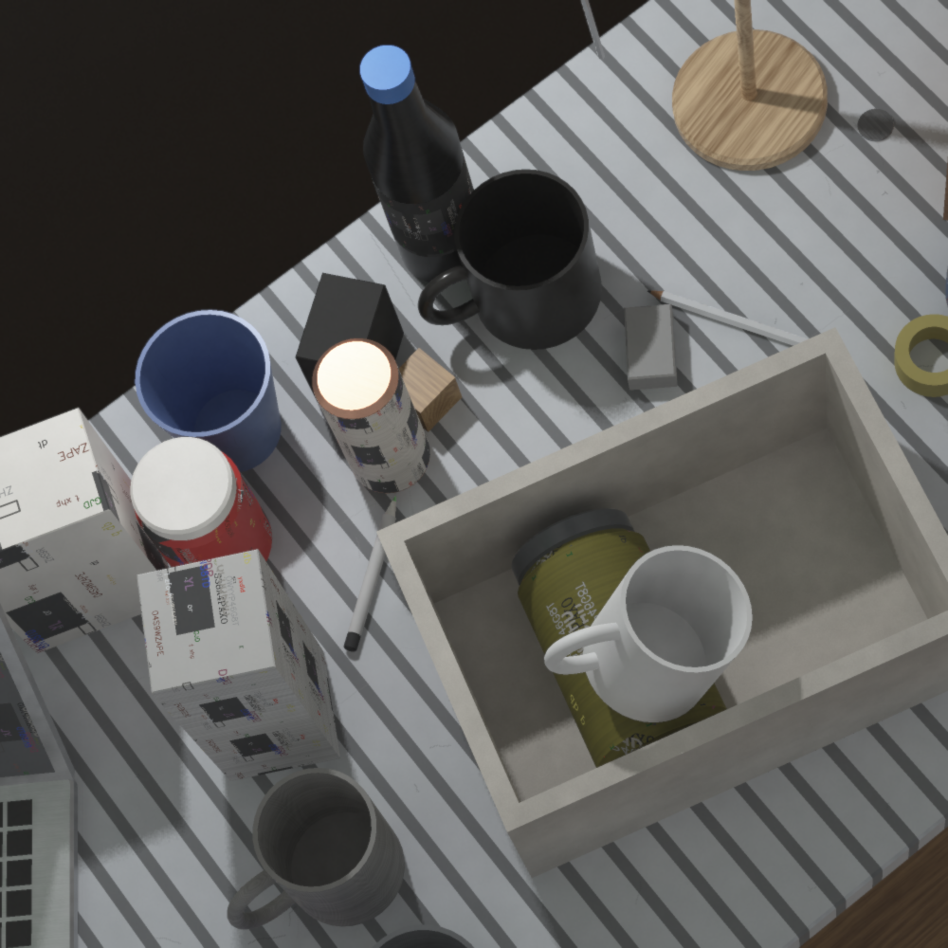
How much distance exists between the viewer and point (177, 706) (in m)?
1.427

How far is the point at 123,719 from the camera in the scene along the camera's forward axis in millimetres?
1603

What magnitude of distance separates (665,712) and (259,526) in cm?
30.5

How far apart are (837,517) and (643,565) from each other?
0.697 feet

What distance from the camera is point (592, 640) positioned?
139.5cm

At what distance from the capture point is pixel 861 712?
4.917 feet

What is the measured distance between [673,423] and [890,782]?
0.255 meters

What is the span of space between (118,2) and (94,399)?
52.2cm

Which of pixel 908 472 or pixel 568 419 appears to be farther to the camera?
pixel 568 419

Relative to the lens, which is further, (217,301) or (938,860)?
(217,301)

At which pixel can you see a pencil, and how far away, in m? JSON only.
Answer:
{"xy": [728, 318], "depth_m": 1.639}

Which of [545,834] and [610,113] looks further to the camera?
[610,113]

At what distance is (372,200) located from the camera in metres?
2.409

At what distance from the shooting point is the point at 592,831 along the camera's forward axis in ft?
4.894

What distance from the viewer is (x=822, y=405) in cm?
156.9

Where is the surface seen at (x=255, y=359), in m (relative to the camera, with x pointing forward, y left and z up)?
(1.621, 0.141, 0.074)

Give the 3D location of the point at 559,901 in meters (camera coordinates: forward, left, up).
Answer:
(1.522, -0.052, -0.258)

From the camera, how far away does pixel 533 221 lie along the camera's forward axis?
166.6 centimetres

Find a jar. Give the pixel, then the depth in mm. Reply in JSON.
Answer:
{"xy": [196, 503], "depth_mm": 1529}
